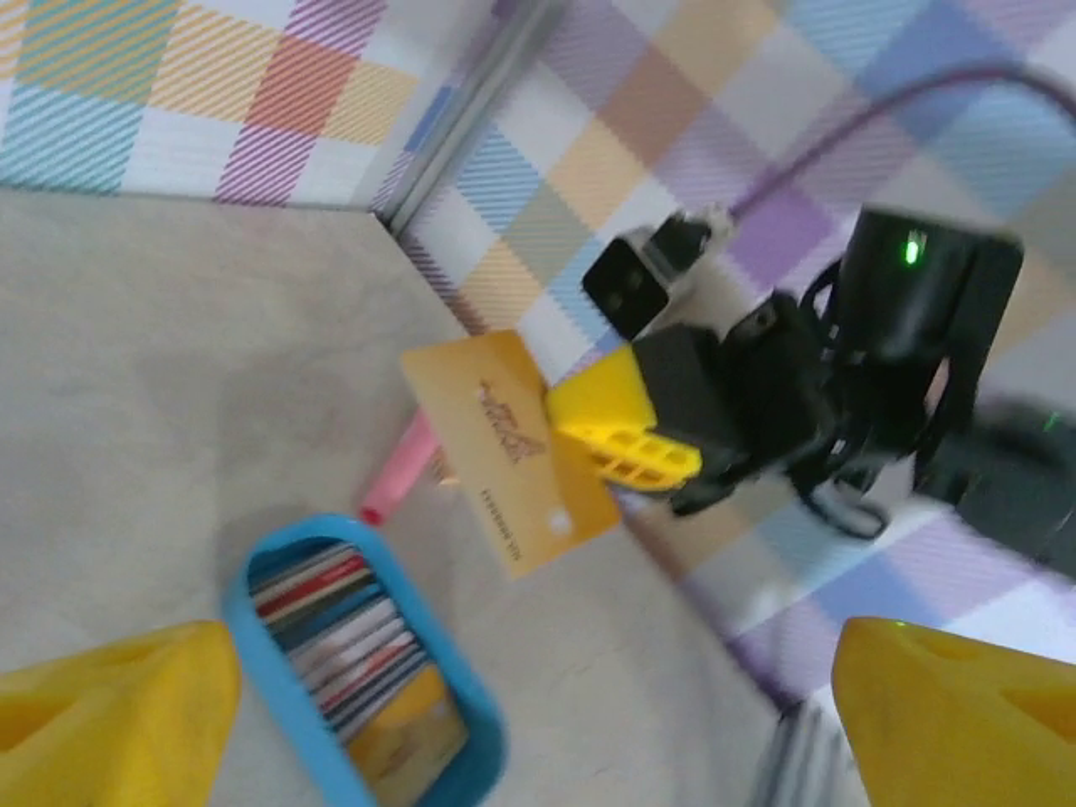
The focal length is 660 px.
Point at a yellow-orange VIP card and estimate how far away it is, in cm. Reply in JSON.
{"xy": [535, 491], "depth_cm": 22.6}
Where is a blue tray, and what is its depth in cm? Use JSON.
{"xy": [473, 774], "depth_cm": 39.1}
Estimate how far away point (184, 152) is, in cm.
55.5
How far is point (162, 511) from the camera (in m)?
0.393
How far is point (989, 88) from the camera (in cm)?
53.5
